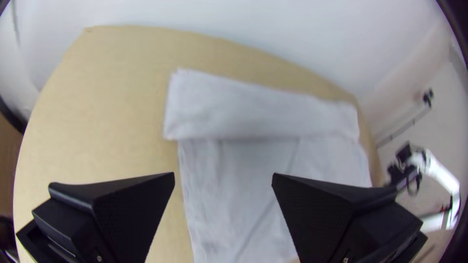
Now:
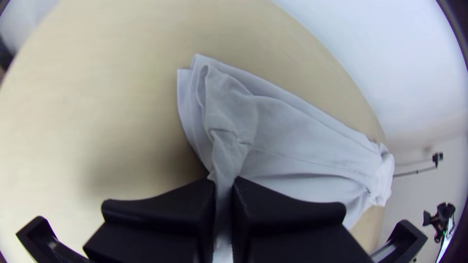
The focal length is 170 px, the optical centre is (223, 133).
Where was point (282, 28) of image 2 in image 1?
[170, 50]
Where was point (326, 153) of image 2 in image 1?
[204, 108]
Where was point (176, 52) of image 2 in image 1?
[106, 83]
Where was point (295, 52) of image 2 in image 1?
[178, 60]
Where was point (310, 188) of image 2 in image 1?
[190, 130]
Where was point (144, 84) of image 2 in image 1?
[94, 96]
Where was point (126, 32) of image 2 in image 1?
[87, 80]
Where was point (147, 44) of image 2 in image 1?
[96, 82]
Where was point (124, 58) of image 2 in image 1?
[87, 90]
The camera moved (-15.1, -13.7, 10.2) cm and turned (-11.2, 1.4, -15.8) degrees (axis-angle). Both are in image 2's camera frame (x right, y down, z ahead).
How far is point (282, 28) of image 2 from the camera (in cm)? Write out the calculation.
Match in image 1: (170, 50)
Lens distortion: too large to triangulate
Depth ≈ 20.1 cm
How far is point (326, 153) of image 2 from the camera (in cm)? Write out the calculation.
Match in image 1: (204, 108)
Lens distortion: too large to triangulate
Depth ≈ 18.5 cm
